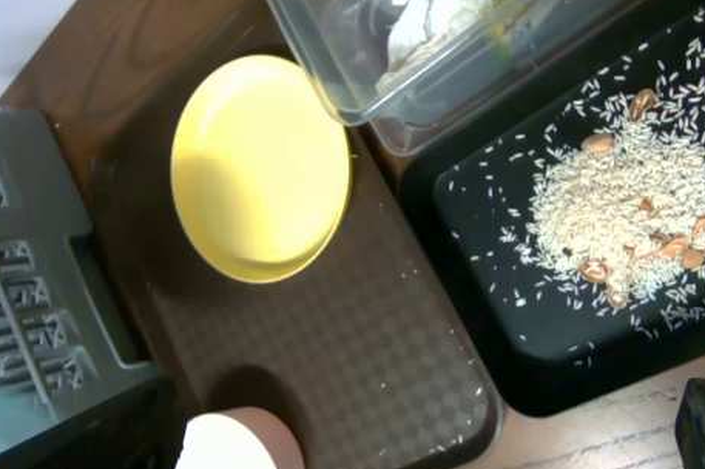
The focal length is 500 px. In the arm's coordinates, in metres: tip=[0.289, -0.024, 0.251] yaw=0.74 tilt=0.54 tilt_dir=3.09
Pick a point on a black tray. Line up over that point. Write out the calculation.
Black tray: pixel (549, 377)
Where the gripper would land: (579, 272)
Error right in the picture ≈ -0.019 m
Error up in the picture ≈ -0.074 m
Picture right, in the arm's axes = (cos(yaw), sin(yaw)) = (cos(0.74), sin(0.74)) = (0.738, 0.674)
Picture up, in the arm's axes = (-sin(yaw), cos(yaw)) = (-0.674, 0.738)
Move = error right × picture right + error up × picture up = -0.019 × (0.738, 0.674) + (-0.074) × (-0.674, 0.738) = (0.036, -0.067) m
Target = tip + move = (0.289, -0.024) + (0.036, -0.067) = (0.325, -0.091) m
Length of the move = √(0.036² + (-0.067)²) = 0.076 m
Lined up before the move (within 0.02 m)? 0.076 ≥ 0.02, so no
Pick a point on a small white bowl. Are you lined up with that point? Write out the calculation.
Small white bowl: pixel (241, 465)
Where the gripper would land: (579, 272)
Error right in the picture ≈ -0.291 m
Error up in the picture ≈ -0.193 m
Picture right, in the arm's axes = (cos(yaw), sin(yaw)) = (cos(0.74), sin(0.74)) = (0.738, 0.674)
Picture up, in the arm's axes = (-sin(yaw), cos(yaw)) = (-0.674, 0.738)
Move = error right × picture right + error up × picture up = -0.291 × (0.738, 0.674) + (-0.193) × (-0.674, 0.738) = (-0.085, -0.339) m
Target = tip + move = (0.289, -0.024) + (-0.085, -0.339) = (0.204, -0.363) m
Length of the move = √((-0.085)² + (-0.339)²) = 0.349 m
Lined up (within 0.02 m)? 0.349 ≥ 0.02, so no
